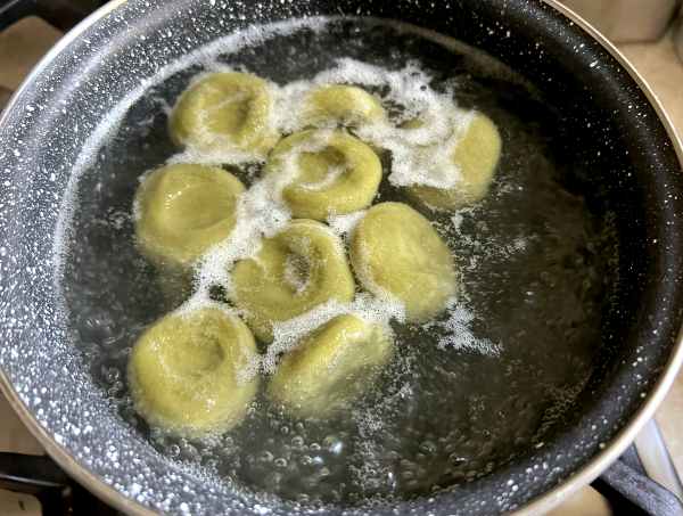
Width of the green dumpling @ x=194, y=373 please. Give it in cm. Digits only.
4.8
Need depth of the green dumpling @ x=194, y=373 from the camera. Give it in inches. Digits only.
15.2
